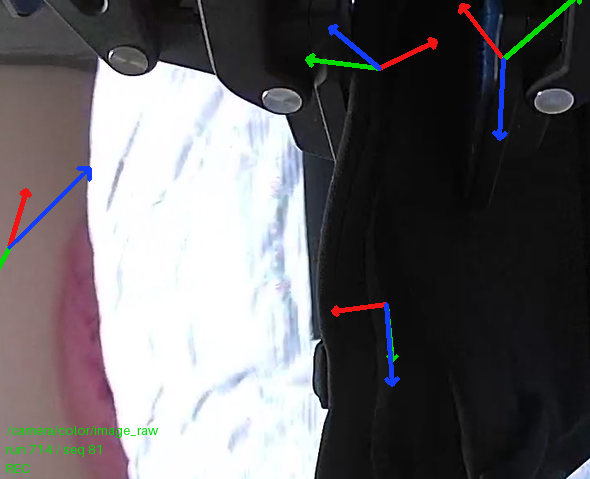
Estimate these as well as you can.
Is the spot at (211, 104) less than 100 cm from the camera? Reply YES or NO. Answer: YES
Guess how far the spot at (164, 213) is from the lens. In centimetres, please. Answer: ~54.3 cm
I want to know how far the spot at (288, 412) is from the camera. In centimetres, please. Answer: ~43.8 cm
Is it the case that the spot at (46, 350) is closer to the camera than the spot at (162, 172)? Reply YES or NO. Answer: NO
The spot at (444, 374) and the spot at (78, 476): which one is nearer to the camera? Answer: the spot at (444, 374)
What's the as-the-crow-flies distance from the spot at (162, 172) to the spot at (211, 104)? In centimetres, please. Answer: ~10.2 cm
